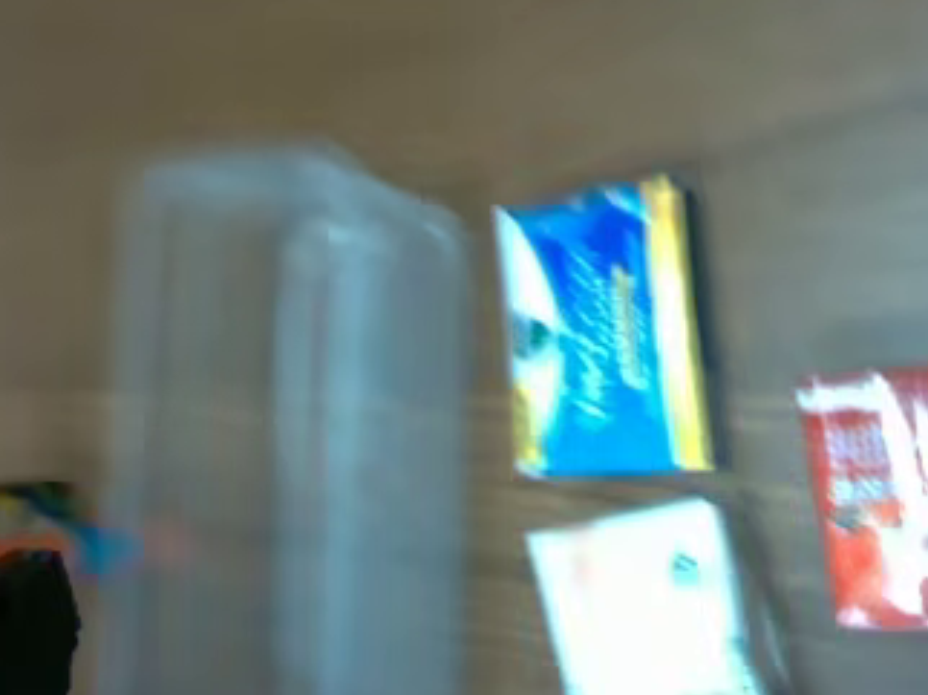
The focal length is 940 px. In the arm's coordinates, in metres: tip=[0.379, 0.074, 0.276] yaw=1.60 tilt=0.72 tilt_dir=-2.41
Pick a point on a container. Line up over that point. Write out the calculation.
Container: at (278, 627)
Spot straight below the gripper: (877, 427)
Gap right in the image ≈ -0.306 m
Gap up in the image ≈ -0.121 m
Image right, in the arm's axes = (cos(yaw), sin(yaw)) = (cos(1.60), sin(1.60)) = (-0.029, 1.000)
Image up, in the arm's axes = (-sin(yaw), cos(yaw)) = (-1.000, -0.029)
Move = gap right · image right + gap up · image up = -0.306 · (-0.029, 1.000) + (-0.121) · (-1.000, -0.029) = (0.130, -0.302) m
Goal = tip + move = (0.379, 0.074) + (0.130, -0.302) = (0.509, -0.228) m
Distance to move = √(0.130² + (-0.302)²) = 0.329 m
Lined up before the move (within 0.02 m)? 0.329 ≥ 0.02, so no
